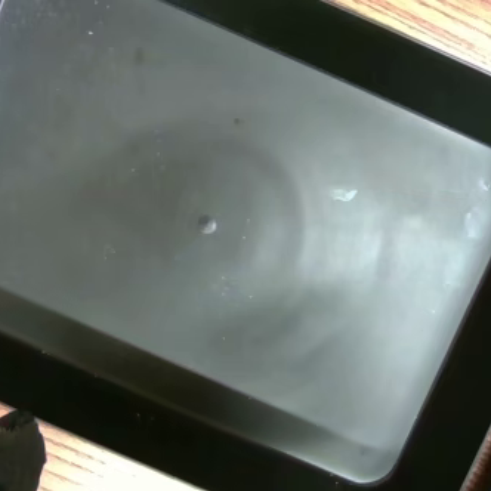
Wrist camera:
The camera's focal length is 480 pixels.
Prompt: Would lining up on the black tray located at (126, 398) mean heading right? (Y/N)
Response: N

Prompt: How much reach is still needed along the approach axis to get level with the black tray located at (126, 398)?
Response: About 101 mm along the axis.

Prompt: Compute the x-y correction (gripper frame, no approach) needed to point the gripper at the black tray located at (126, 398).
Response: You'd move 66 mm left and 79 mm down.

